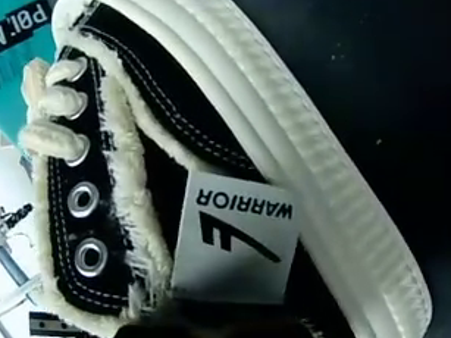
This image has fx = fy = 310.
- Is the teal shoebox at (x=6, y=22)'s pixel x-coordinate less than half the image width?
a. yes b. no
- a.
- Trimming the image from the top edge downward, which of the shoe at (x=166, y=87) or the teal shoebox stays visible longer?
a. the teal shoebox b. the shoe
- b.
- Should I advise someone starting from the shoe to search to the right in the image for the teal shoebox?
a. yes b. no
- b.
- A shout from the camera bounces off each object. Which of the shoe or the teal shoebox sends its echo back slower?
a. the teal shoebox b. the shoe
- a.
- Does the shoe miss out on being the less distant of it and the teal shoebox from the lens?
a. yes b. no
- b.
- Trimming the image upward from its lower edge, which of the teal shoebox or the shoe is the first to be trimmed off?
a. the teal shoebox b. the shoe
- b.
